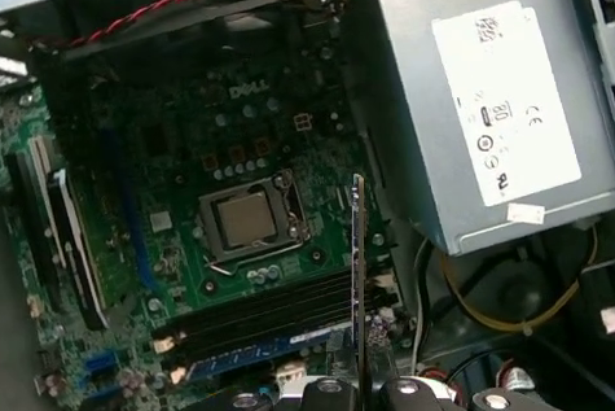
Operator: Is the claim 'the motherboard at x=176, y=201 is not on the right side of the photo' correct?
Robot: yes
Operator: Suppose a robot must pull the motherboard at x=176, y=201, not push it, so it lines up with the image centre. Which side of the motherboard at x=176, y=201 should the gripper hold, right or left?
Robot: right
